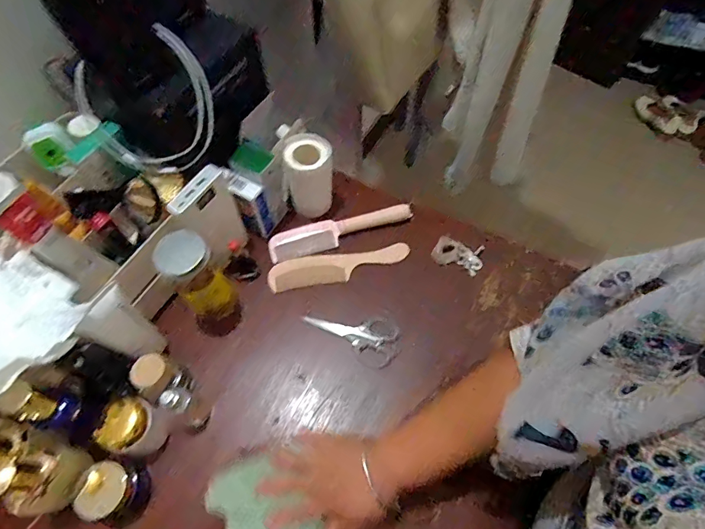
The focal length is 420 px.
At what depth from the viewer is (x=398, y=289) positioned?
0.618 m

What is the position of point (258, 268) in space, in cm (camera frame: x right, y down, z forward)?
(-13.9, 0.6, 62.2)

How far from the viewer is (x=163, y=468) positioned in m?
0.492

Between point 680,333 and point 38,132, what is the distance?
2.206 feet

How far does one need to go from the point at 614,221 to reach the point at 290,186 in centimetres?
64.9

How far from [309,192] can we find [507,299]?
0.331m

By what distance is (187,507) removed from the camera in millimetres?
480

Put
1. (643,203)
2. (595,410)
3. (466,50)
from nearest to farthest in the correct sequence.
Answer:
(595,410), (466,50), (643,203)

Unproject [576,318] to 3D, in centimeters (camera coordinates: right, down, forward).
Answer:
(16.4, 3.9, 30.8)

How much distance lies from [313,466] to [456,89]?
683 millimetres

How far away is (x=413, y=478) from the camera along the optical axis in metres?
0.404

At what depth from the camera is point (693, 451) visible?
22.4 cm

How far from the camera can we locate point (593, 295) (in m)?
0.304

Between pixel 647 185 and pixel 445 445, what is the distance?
0.628 meters

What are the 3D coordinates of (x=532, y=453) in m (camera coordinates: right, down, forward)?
(0.135, 0.142, 0.316)

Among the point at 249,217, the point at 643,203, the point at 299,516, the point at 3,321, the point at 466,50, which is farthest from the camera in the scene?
the point at 643,203

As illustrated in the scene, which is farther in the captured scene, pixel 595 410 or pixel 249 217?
pixel 249 217

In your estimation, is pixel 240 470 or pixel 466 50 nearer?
pixel 240 470

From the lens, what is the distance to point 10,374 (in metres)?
0.373

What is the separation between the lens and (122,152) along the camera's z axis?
53.0 cm

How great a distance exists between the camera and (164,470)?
49.2 centimetres

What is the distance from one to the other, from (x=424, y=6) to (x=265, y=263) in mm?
475

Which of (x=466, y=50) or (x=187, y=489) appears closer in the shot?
(x=187, y=489)
